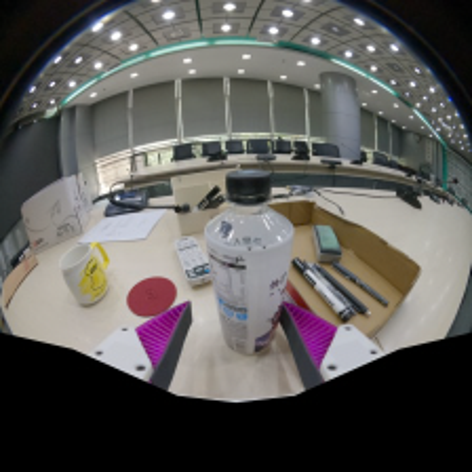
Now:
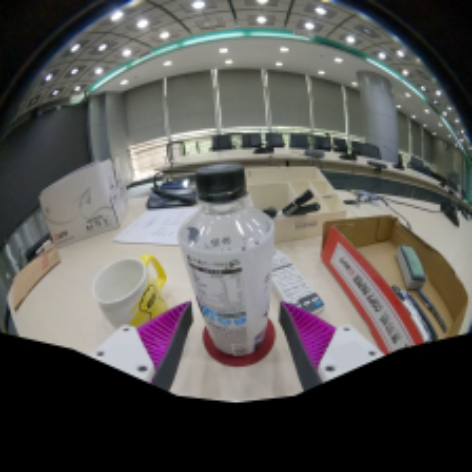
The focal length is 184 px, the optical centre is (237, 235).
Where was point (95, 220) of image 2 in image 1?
[64, 227]
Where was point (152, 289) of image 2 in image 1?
[94, 261]
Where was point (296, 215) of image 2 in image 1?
[209, 209]
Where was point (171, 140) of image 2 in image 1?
[135, 152]
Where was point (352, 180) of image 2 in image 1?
[305, 179]
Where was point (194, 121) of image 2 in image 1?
[157, 132]
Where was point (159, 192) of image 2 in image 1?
[113, 201]
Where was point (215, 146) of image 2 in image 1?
[176, 156]
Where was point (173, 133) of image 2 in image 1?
[137, 145]
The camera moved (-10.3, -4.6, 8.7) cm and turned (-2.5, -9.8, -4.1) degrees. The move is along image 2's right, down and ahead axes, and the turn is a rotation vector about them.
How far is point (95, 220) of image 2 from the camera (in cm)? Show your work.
Same point in image 1: (64, 227)
Lens distortion: too large to triangulate
Estimated depth: about 45.3 cm
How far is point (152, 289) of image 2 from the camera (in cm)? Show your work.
Same point in image 1: (94, 261)
Lens distortion: too large to triangulate
Estimated depth: about 19.4 cm
